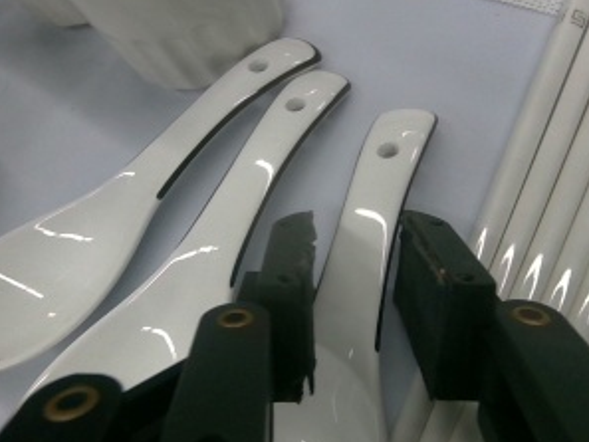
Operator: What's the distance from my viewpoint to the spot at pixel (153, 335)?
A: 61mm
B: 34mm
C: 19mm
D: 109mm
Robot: D
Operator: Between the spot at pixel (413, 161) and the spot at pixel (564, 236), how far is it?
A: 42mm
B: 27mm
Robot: A
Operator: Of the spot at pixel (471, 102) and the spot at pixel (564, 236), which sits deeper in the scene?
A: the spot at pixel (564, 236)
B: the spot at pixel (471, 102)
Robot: B
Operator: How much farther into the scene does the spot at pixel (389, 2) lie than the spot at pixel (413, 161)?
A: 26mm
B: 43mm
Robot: A
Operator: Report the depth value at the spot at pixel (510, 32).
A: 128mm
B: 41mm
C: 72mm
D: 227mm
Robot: A
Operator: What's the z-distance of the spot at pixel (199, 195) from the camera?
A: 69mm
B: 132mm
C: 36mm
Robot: B
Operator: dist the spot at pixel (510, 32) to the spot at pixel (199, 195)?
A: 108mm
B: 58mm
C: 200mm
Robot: A
